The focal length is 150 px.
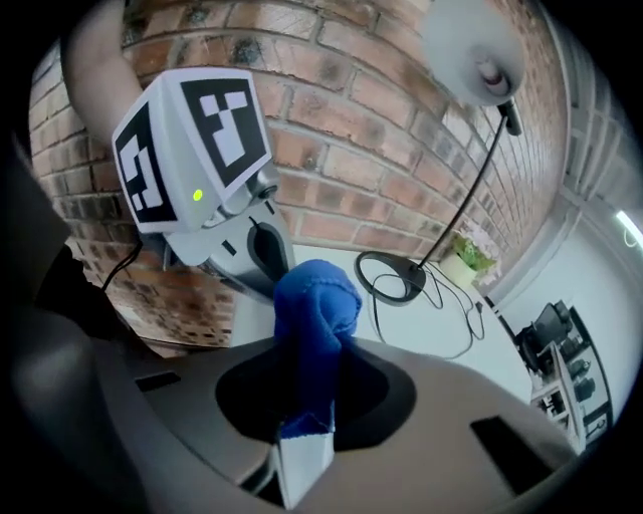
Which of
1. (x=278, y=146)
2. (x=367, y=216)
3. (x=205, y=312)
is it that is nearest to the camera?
(x=278, y=146)

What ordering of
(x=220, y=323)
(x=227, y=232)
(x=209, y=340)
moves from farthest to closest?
(x=209, y=340), (x=220, y=323), (x=227, y=232)

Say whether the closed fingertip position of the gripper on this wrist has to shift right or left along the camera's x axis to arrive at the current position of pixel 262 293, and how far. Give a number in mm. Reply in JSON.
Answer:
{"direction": "left", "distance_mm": 41}

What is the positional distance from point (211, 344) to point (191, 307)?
0.363 meters

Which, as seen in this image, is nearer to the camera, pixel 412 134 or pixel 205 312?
pixel 412 134

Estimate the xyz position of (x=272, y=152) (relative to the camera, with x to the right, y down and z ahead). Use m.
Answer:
(-0.035, -0.078, 0.098)

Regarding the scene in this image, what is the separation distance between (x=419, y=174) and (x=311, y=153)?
0.715 ft

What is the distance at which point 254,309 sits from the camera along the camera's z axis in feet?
0.563

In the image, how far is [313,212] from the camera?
0.266 metres

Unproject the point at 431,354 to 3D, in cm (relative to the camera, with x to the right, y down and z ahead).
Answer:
(18.2, 16.2, 18.7)

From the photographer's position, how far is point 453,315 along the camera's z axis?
281mm

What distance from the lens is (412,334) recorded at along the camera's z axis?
0.691ft

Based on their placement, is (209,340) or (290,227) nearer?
(290,227)

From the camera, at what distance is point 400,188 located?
0.872 ft

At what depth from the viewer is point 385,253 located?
1.175 feet

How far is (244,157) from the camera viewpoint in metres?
0.070

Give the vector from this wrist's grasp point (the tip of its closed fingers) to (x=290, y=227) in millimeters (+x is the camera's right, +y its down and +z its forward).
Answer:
(-47, -105, 169)

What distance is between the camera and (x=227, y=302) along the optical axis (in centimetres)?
37.4

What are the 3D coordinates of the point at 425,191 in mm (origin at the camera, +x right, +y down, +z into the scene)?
(233, -142, 281)

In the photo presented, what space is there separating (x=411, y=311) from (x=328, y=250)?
0.675ft

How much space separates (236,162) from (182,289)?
0.416 m

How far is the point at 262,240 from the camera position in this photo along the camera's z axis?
0.482 feet

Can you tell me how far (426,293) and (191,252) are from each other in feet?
1.318

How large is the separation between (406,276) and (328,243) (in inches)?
7.63

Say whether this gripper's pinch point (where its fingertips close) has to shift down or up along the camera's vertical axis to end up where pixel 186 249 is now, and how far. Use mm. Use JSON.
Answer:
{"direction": "up", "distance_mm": 56}

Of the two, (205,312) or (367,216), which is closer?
(367,216)

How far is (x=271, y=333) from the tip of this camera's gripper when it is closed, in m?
0.078
